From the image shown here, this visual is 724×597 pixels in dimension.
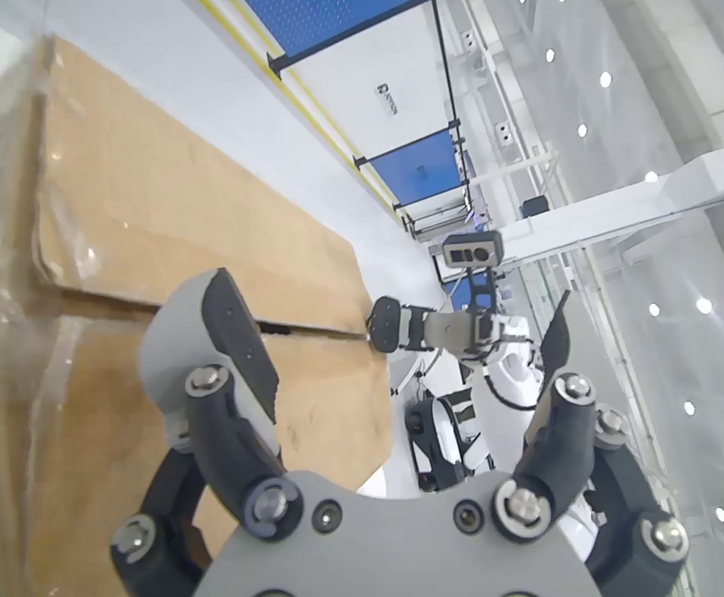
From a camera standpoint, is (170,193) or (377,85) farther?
(377,85)

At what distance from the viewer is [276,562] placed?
0.059m

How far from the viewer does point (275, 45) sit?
2.040 meters

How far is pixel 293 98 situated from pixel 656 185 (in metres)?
5.434

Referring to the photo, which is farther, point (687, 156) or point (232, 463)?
point (687, 156)

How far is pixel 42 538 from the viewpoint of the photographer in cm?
9.6

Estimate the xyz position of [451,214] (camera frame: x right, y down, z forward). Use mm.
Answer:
(1467, -1374, 5339)

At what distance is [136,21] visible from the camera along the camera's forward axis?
3.865 ft

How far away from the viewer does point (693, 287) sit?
4938 millimetres

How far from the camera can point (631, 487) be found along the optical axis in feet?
0.225

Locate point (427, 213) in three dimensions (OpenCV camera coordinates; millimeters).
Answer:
(1059, -1375, 5292)

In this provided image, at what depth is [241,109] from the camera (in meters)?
1.731

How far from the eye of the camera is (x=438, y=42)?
2.161 m

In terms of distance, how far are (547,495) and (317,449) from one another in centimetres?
18.8

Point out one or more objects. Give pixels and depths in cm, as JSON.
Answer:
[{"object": "box", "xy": [188, 187], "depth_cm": 18.4}]

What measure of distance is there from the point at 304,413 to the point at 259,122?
2048mm

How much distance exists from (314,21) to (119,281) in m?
2.433

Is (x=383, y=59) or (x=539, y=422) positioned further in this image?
(x=383, y=59)
